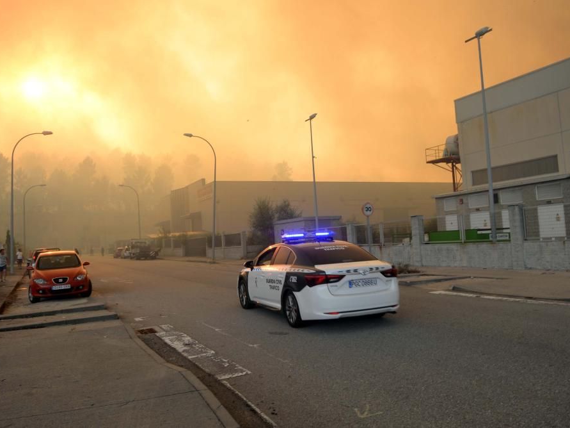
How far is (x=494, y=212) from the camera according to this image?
20099mm

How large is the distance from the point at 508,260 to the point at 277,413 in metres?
17.0

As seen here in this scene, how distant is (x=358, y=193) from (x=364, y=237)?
4741cm

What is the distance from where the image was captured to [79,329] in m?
9.61

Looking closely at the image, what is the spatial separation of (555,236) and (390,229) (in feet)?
31.7

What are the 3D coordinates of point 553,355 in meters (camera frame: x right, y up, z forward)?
(3.25, -1.72, 6.02)

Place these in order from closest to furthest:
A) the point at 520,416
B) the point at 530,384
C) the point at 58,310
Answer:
the point at 520,416
the point at 530,384
the point at 58,310

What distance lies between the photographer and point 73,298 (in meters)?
15.4

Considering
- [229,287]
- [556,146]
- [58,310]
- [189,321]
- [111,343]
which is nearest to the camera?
[111,343]

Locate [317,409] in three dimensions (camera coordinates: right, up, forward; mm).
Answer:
(302, -1811, 4581)

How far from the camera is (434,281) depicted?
1638 cm

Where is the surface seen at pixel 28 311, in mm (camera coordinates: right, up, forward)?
(-6424, -2444, 12313)

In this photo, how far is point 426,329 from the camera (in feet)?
26.5

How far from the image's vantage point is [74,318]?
10.8 meters

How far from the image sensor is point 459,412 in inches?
170

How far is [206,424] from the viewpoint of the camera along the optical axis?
411 cm

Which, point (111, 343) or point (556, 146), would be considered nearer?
point (111, 343)

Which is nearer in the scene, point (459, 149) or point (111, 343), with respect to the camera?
point (111, 343)

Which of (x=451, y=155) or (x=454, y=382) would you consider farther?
(x=451, y=155)

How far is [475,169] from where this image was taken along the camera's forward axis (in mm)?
42600

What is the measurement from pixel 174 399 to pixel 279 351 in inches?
95.9

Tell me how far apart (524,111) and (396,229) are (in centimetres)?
1991

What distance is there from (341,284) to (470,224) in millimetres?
17879
